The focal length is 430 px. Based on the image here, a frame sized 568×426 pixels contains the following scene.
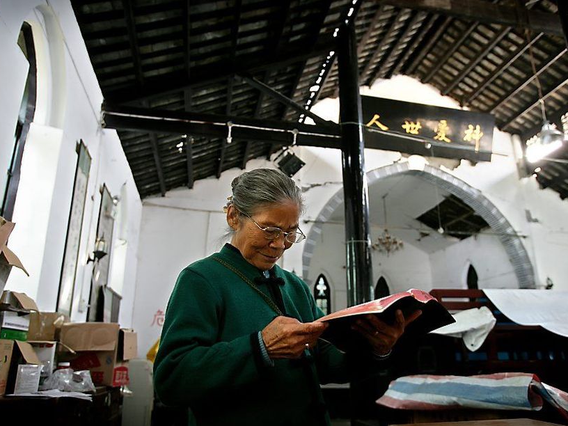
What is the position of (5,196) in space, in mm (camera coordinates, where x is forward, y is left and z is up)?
(3192, 2055, 121)

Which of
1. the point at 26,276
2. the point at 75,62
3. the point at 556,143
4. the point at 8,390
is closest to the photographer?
the point at 8,390

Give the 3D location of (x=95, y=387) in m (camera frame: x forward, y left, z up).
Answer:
(3.19, 1.40, -1.29)

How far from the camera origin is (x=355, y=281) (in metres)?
5.08

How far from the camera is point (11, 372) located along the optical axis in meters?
2.30

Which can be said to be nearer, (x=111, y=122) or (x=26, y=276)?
(x=26, y=276)

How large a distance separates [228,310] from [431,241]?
45.6 ft

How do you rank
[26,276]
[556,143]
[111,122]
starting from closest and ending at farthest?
[26,276], [111,122], [556,143]

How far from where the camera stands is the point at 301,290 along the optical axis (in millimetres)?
1488

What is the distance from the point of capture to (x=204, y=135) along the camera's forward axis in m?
6.17

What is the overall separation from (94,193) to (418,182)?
26.6ft

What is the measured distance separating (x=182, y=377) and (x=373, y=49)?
886 cm

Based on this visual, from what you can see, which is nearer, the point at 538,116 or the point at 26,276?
the point at 26,276

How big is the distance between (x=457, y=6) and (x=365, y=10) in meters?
1.55

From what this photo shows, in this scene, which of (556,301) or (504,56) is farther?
(504,56)

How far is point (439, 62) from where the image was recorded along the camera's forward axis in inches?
378

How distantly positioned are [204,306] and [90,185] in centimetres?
438

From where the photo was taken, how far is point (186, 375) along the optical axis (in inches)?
39.7

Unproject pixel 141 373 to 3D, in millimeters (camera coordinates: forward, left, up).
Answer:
(6159, 2032, -2291)

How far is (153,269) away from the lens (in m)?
8.75

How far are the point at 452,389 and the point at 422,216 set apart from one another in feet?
35.8

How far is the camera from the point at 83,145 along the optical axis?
462 cm

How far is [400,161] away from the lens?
973 cm
